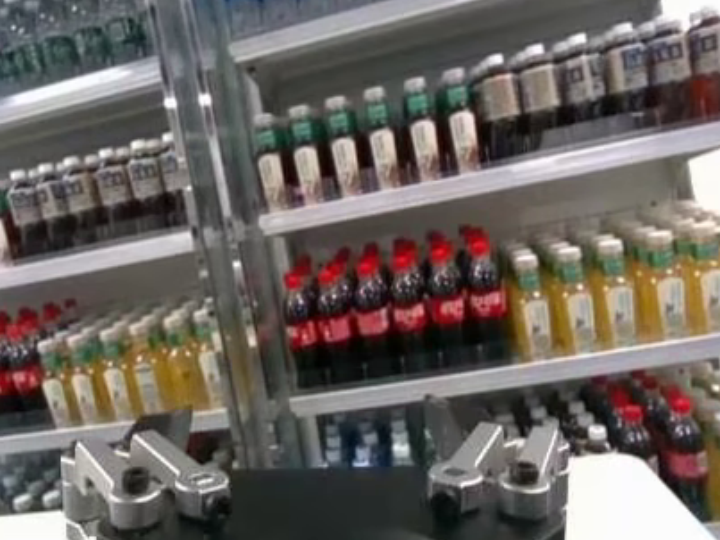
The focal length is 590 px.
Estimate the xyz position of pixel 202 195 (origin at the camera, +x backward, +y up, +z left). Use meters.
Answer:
(-1.005, 0.130, 0.276)

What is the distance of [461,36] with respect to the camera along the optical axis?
4.391 feet

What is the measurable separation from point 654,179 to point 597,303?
0.468 m

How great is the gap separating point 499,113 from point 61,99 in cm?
86.2

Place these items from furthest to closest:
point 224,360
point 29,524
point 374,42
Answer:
1. point 374,42
2. point 224,360
3. point 29,524

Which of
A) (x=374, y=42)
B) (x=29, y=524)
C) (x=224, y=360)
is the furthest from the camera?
(x=374, y=42)

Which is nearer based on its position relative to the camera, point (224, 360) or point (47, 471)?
point (224, 360)

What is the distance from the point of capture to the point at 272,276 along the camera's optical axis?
1115 mm

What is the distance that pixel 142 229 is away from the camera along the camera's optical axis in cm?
118.7

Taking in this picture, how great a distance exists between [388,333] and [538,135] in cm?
45.3

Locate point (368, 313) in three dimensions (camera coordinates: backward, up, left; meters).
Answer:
(-1.117, -0.083, -0.014)

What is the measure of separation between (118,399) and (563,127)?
1014 mm

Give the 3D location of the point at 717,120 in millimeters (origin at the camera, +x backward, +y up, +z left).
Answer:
(-1081, 256, -611)

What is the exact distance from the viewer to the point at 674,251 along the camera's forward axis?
108.8 cm

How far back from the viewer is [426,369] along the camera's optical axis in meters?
1.127

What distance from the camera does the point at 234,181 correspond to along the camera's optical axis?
105.8 cm

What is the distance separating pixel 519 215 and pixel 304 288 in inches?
22.34

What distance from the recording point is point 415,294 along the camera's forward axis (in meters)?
1.110

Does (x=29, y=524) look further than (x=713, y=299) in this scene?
No

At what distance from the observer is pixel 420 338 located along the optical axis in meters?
1.115

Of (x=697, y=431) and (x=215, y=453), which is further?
(x=215, y=453)

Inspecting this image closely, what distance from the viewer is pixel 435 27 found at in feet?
4.111

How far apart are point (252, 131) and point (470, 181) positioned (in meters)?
0.426
